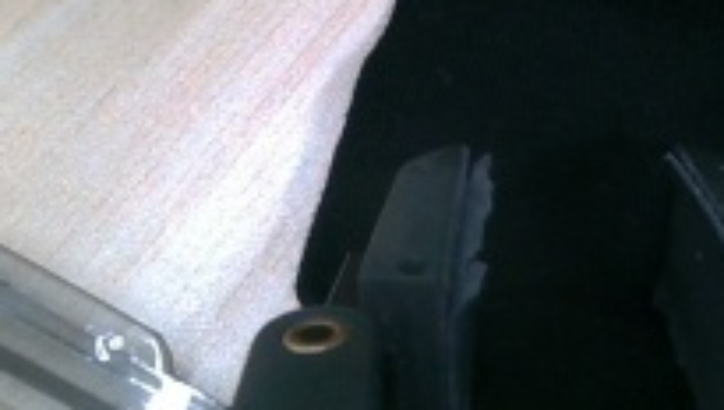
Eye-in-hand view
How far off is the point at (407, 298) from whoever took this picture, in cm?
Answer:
7.0
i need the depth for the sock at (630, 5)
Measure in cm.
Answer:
11.5
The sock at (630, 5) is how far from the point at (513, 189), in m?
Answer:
0.041
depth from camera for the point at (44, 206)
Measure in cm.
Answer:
11.4
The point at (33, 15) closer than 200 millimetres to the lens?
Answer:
Yep.
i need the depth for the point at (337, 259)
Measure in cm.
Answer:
10.1
